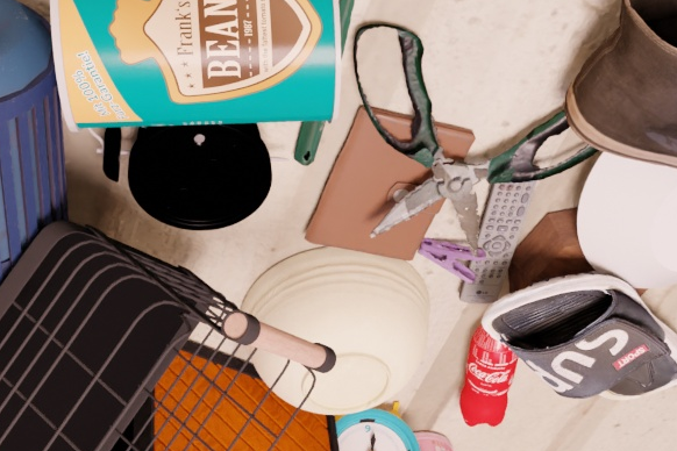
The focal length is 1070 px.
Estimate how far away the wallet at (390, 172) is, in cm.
75.4
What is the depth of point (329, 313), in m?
0.78
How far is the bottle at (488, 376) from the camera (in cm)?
89.2
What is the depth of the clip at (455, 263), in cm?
80.6
